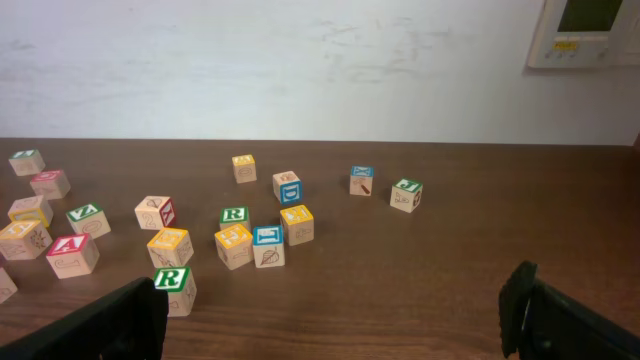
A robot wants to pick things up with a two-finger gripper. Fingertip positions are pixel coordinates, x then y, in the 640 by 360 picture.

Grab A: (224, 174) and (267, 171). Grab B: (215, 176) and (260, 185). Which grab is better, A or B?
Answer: A

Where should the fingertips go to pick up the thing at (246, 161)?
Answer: [[229, 167], [260, 181]]

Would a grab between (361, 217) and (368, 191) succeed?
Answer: No

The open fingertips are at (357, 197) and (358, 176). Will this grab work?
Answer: Yes

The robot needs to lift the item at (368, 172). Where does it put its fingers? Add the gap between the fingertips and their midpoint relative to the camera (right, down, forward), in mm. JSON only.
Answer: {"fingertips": [[344, 187], [374, 182]], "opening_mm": 46, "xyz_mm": [61, 9, 466]}

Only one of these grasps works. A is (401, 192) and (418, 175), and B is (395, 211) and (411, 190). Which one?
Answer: B

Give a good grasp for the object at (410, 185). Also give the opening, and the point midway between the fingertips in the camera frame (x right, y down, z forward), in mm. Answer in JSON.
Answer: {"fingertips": [[378, 193], [432, 211]], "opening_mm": 74, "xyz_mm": [115, 31, 428]}

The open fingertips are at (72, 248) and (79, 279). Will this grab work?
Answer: Yes

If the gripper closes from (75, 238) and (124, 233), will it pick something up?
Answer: No

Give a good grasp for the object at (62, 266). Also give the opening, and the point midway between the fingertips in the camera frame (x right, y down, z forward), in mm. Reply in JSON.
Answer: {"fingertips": [[31, 288], [115, 239]], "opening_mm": 82, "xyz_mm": [-250, 86, 334]}

